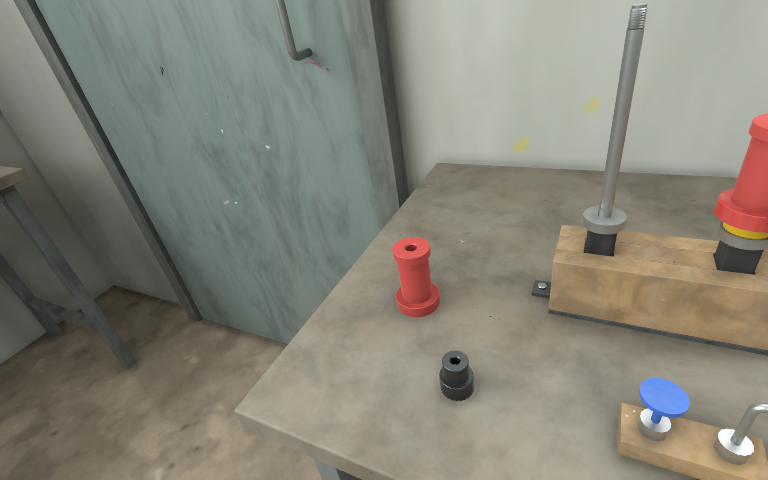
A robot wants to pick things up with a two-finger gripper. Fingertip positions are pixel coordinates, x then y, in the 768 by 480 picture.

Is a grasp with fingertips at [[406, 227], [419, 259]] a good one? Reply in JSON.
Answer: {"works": false, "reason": "finger_hits_object"}

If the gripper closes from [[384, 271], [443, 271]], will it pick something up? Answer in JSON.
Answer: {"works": true}

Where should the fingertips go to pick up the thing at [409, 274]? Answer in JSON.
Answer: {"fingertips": [[386, 274], [440, 267]]}

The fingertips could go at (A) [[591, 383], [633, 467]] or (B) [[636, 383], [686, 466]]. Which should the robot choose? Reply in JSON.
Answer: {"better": "B", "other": "slips"}

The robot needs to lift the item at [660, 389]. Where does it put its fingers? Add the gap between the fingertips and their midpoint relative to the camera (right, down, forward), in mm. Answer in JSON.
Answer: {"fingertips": [[617, 403], [696, 439]], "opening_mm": 52, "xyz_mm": [204, 136, 312]}

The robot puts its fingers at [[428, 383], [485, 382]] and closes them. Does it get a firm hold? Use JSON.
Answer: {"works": true}

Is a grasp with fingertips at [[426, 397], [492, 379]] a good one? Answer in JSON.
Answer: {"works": true}

